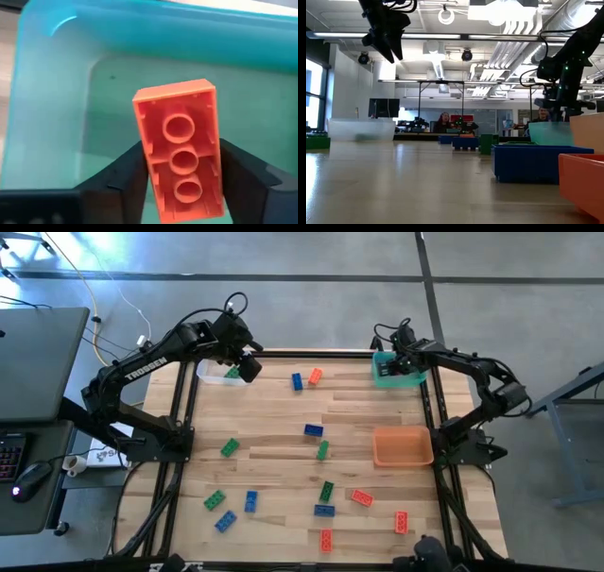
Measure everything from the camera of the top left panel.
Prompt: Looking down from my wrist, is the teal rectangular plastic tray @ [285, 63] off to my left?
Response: No.

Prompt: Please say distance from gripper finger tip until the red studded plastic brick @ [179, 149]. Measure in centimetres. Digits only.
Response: 2.6

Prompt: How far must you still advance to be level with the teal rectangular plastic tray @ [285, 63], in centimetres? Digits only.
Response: 4.8

